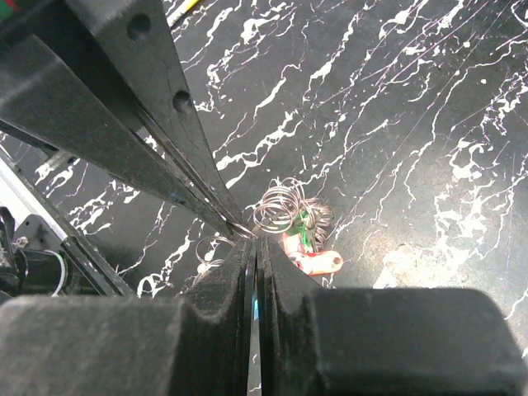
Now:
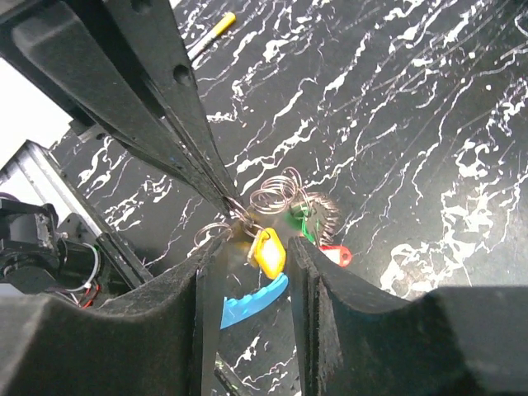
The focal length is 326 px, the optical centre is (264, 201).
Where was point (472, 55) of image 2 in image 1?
[467, 45]
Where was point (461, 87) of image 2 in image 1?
[455, 80]
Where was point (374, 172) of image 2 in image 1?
[365, 171]
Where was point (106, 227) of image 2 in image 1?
[71, 230]
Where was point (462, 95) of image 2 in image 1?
[456, 89]
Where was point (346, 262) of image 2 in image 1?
[336, 269]
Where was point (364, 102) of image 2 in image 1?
[353, 94]
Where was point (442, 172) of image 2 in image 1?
[435, 173]
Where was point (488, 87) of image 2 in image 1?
[483, 81]
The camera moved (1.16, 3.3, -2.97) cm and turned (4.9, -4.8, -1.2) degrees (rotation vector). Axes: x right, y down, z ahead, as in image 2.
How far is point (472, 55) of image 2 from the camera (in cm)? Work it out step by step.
In image 1: (467, 45)
Lens distortion: small
Corrected for the turn = (467, 45) rotated by (-4.9, 4.8, 1.2) degrees = (502, 75)
Parallax in x = 502 - 472 = 30 px
Pixels from centre = 502 - 264 = 238 px
Depth = (focal length × move right - pixels from centre × move ahead) / parallax = (326 × 1.16 - 238 × (-2.97)) / 30 = (378.16 - (-706.86)) / 30 = 1085.02 / 30 = 36.2 cm
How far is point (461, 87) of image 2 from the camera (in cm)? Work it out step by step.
In image 1: (455, 80)
Lens distortion: small
Corrected for the turn = (455, 80) rotated by (-4.9, 4.8, 1.2) degrees = (490, 110)
Parallax in x = 490 - 461 = 29 px
Pixels from centre = 490 - 264 = 226 px
Depth = (focal length × move right - pixels from centre × move ahead) / parallax = (326 × 1.16 - 226 × (-2.97)) / 29 = (378.16 - (-671.22)) / 29 = 1049.38 / 29 = 36.2 cm
